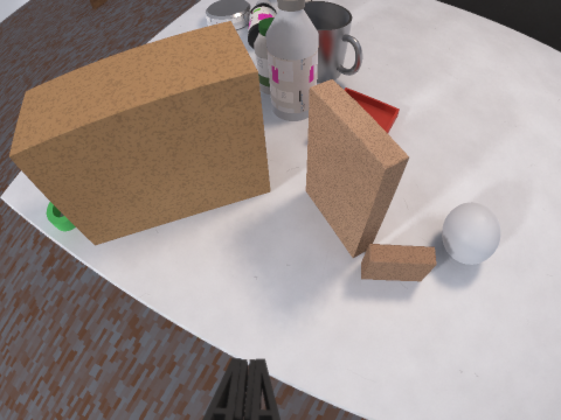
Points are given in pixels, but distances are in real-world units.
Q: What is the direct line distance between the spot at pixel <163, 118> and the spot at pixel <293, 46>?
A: 179 mm
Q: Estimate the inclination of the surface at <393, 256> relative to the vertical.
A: 89°
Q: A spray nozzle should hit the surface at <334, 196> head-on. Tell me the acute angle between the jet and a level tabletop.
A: 0°
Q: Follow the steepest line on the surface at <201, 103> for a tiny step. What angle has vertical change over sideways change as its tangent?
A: 90°
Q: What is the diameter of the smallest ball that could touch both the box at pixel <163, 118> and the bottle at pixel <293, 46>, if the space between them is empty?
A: 51 mm
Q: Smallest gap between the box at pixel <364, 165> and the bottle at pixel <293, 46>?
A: 105 mm
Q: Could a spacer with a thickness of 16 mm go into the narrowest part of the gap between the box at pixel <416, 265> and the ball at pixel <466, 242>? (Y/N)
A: Y
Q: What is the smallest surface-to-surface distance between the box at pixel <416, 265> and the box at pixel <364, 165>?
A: 8 mm
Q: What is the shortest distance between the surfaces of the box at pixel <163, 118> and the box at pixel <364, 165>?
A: 40 mm
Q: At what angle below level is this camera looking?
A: 59°
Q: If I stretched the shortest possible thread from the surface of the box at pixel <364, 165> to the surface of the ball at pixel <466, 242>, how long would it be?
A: 73 mm
